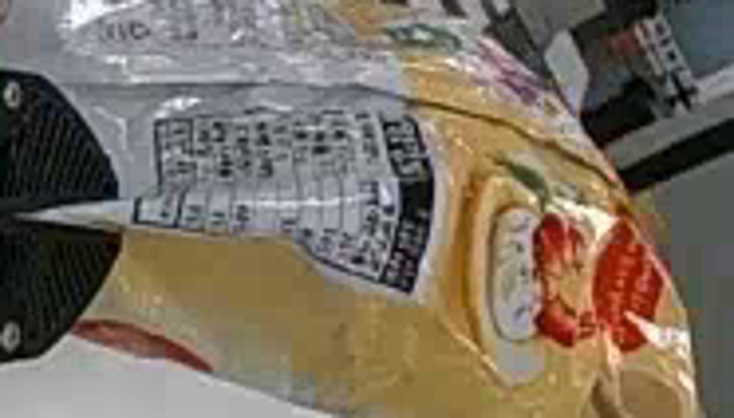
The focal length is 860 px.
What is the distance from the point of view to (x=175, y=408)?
0.507 m

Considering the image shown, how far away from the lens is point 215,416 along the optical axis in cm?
53.5

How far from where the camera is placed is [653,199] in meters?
2.140

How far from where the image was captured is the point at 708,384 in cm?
220.8

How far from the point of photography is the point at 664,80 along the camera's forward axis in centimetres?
1275.2

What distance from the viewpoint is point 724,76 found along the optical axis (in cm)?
1290.5
